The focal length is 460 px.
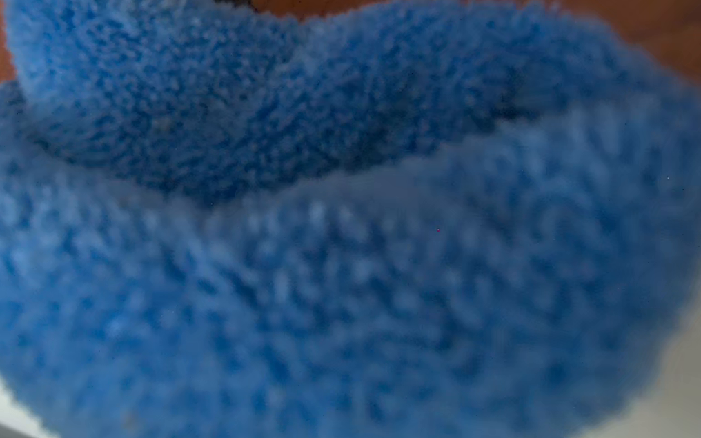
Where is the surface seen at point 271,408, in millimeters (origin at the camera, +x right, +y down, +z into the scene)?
(-9, 20, 54)

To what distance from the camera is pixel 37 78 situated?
5.8 centimetres

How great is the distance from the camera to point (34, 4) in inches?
2.24

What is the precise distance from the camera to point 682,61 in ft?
0.320

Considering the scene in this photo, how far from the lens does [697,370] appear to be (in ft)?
0.362

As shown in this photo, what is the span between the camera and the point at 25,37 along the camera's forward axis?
5.8 centimetres

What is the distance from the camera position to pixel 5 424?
108 mm

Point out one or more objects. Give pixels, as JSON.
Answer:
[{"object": "blue cloth", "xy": [341, 294]}]

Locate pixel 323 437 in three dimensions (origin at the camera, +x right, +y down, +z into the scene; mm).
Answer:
(-4, 23, 56)

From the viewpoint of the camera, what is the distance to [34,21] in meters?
0.057

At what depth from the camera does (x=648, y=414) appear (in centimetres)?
11.4
